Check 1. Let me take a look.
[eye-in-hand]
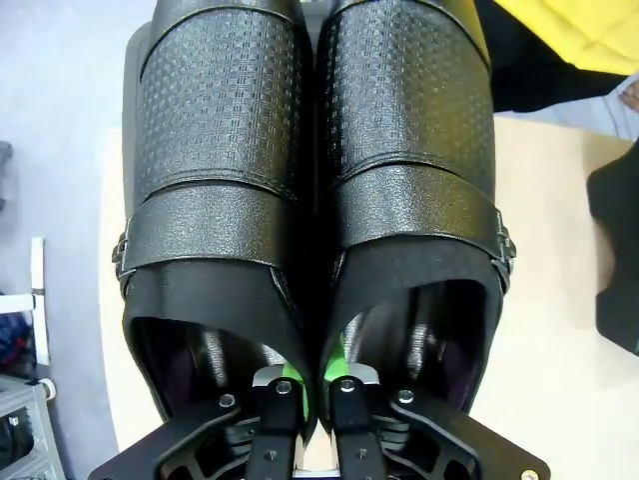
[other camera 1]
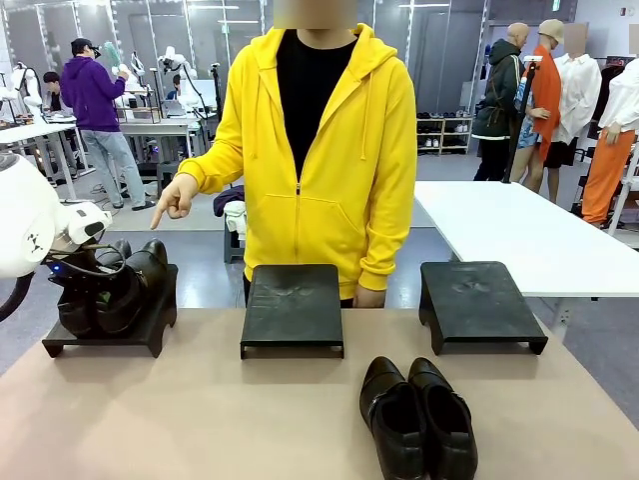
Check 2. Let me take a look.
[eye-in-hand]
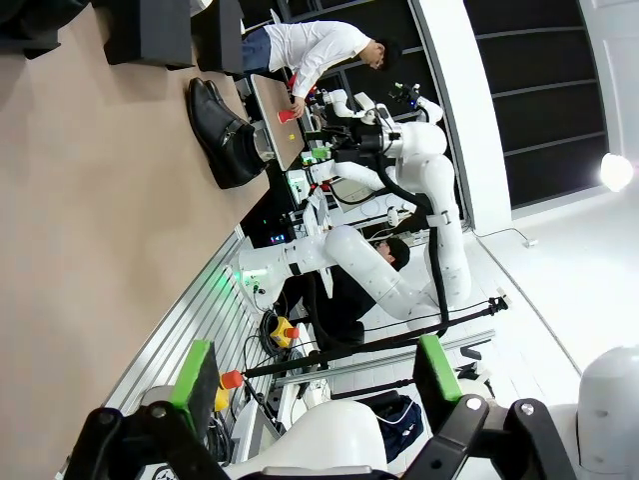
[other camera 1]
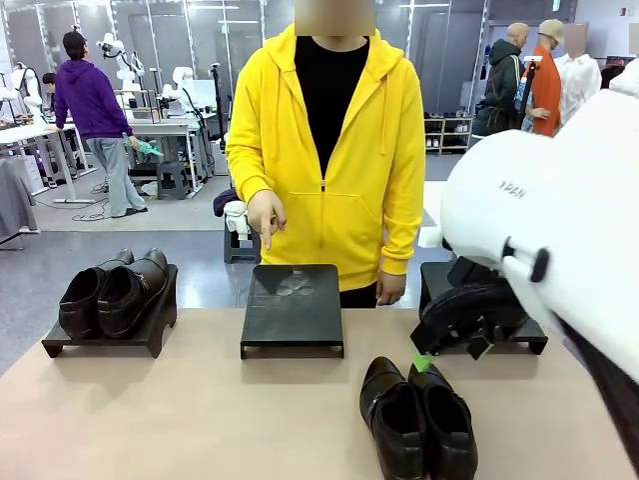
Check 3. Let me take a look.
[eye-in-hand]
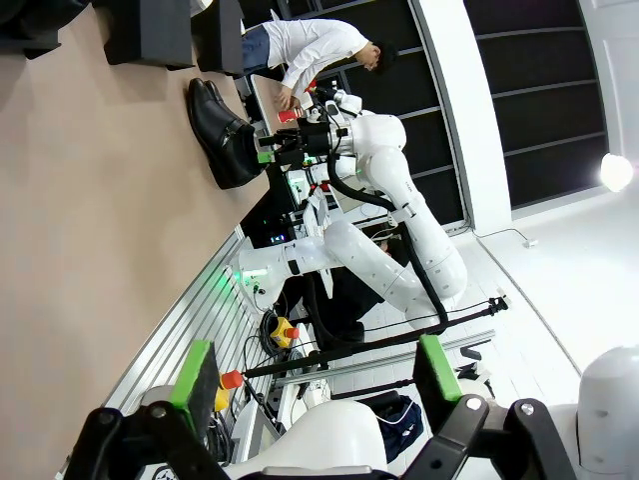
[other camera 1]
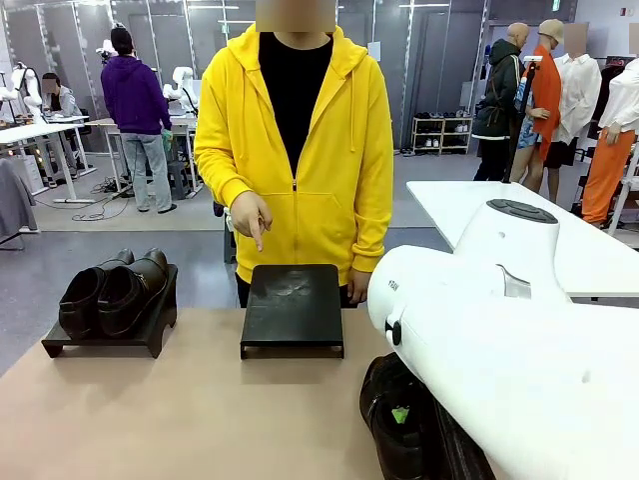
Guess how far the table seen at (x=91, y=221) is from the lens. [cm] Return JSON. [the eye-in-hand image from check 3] {"result_cm": 38.4}
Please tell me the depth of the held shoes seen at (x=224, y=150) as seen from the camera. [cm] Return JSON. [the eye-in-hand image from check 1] {"result_cm": 10.7}
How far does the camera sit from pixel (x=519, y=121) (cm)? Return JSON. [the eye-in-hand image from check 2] {"result_cm": 341.4}
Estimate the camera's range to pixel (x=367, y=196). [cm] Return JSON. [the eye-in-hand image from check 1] {"result_cm": 10.8}
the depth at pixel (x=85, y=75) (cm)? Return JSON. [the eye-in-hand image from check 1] {"result_cm": 127.0}
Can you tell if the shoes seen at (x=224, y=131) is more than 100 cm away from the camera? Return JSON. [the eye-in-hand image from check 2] {"result": false}
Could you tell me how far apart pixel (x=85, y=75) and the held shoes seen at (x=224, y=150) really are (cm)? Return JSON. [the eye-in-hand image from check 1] {"result_cm": 171.9}
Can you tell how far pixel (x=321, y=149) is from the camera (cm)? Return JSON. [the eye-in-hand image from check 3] {"result_cm": 80.1}
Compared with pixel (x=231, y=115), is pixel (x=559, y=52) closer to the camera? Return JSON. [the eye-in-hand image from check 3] {"result": false}
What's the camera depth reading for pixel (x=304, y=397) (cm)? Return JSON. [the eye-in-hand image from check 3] {"result_cm": 118.4}
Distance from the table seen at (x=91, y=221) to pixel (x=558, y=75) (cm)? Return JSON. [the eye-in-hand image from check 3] {"result_cm": 446.0}
